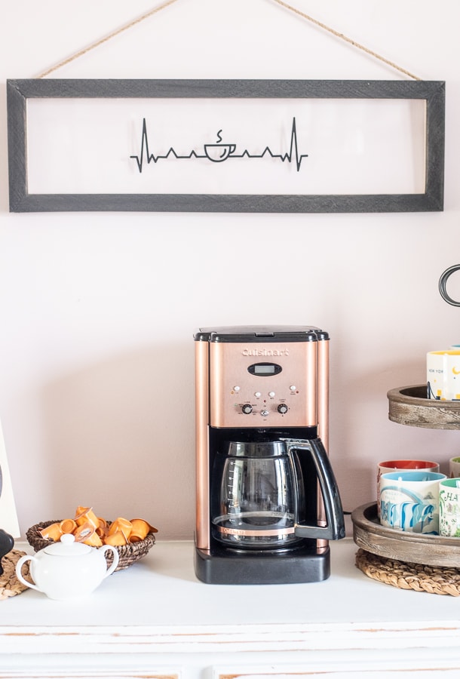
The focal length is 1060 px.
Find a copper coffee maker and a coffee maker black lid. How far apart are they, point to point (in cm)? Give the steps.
Copper coffee maker: pixel (265, 455), depth: about 150.9 cm
Coffee maker black lid: pixel (261, 333), depth: about 148.2 cm
Offset across the image: about 17.3 cm
Depth offset = 150.9 - 148.2 = 2.7 cm
Straight-line distance = sqrt(offset across the image^2 + depth offset^2) = sqrt(17.3^2 + 2.7^2) = 17.5 cm
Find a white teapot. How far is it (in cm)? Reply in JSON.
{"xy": [68, 568], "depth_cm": 142.2}
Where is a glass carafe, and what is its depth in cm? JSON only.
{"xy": [271, 495], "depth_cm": 151.4}
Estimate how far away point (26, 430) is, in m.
1.735
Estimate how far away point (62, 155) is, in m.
1.709
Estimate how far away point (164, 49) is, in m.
1.717
